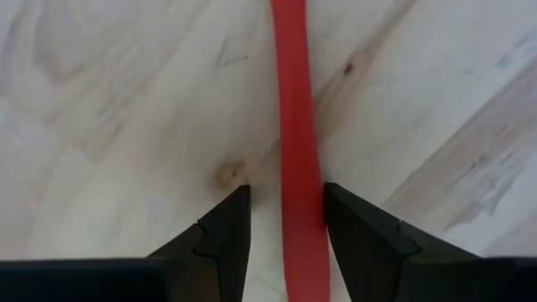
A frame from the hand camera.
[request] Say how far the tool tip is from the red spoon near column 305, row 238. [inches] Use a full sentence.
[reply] Right now, the red spoon near column 305, row 238 is 0.7 in from the gripper tips.
